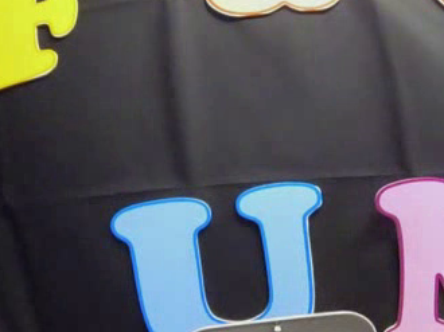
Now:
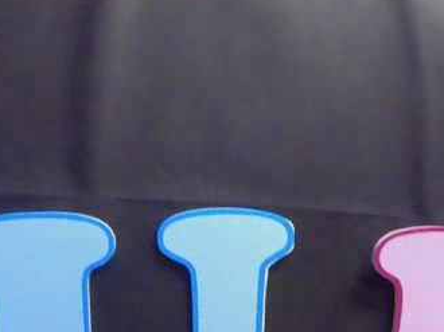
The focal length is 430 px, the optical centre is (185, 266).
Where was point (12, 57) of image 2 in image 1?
[120, 101]
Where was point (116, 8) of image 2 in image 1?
[182, 60]
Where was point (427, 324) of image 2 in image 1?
[424, 247]
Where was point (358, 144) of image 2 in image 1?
[356, 131]
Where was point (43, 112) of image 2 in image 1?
[151, 136]
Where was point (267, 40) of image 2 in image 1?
[285, 70]
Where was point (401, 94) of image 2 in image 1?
[381, 92]
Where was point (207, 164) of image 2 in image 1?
[261, 158]
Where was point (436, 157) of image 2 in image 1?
[413, 132]
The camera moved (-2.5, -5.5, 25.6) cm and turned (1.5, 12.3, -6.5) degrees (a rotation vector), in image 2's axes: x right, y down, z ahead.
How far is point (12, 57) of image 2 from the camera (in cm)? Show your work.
Match in image 1: (120, 101)
Lens distortion: too large to triangulate
Depth ≈ 40.9 cm
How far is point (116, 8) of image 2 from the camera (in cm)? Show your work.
Match in image 1: (182, 60)
Lens distortion: too large to triangulate
Depth ≈ 40.6 cm
